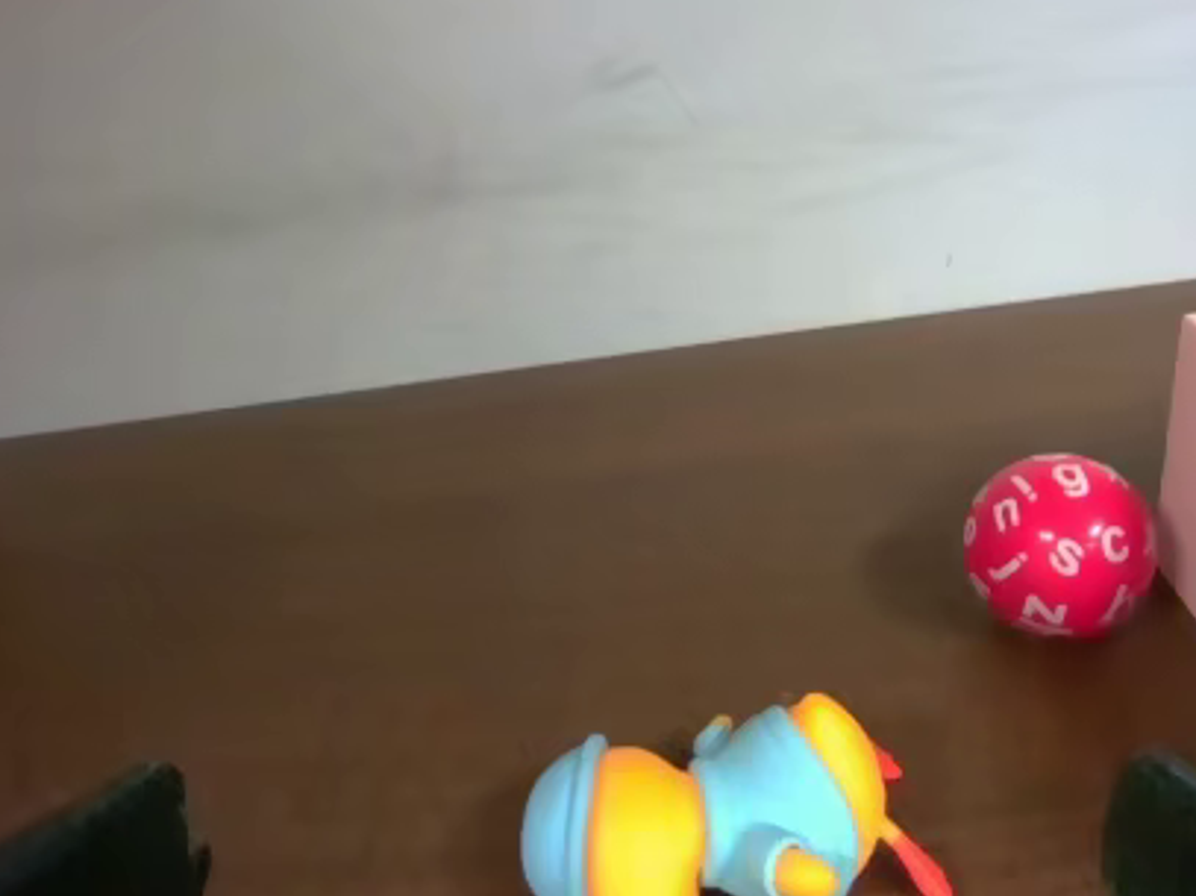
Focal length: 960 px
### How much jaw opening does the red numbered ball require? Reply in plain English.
I'd put it at 6.1 centimetres.

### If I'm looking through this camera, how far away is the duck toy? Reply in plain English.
Looks like 24.9 centimetres.

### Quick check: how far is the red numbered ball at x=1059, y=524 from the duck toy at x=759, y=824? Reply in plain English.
About 14.8 centimetres apart.

